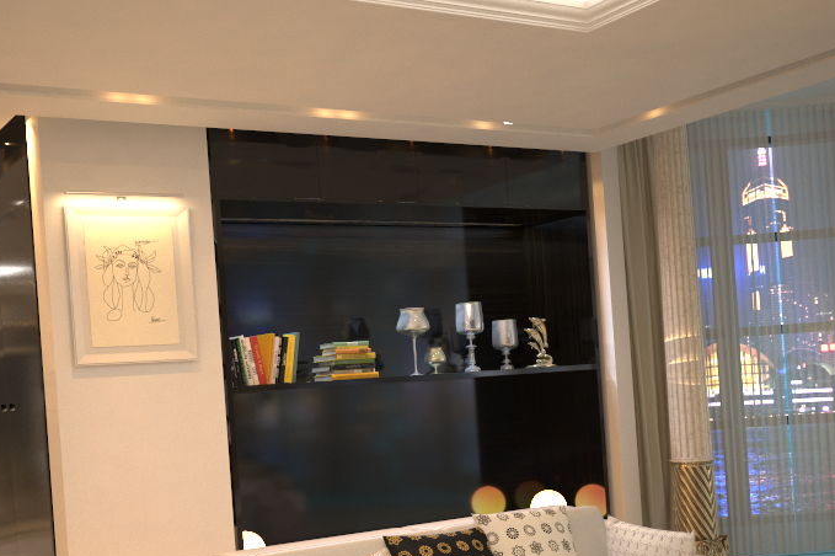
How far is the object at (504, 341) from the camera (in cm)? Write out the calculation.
Endpoints: (503, 319), (507, 370)
Actual size ≈ 30.8 cm
Apparent size = √((507 − 503)² + (370 − 319)²) = 51 px
Focal length ≈ 1090 px
Distance from the camera = focal length × actual size / apparent size = 1090 × 30.8 / 51 = 658.3 cm
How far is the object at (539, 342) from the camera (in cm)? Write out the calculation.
Endpoints: (533, 316), (543, 367)
Actual size ≈ 30.1 cm
Apparent size = √((543 − 533)² + (367 − 316)²) = 52 px
Distance from the camera = focal length × actual size / apparent size = 1090 × 30.1 / 52 = 630.9 cm
